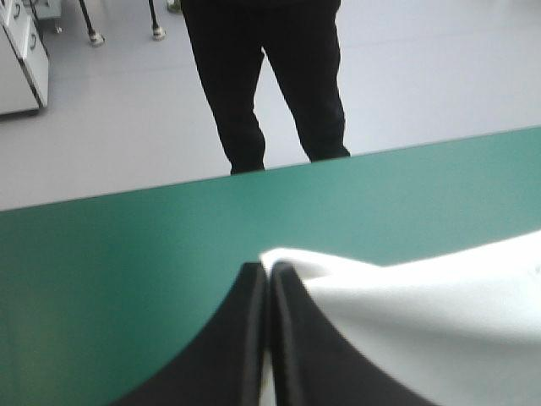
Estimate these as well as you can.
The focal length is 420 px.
The range from the camera to point [255, 299] is 9.4 centimetres.
Between point [88, 216] and point [386, 43], the nearer to the camera turns out to be point [88, 216].
Point [383, 72] sits 229.0 centimetres from the camera.
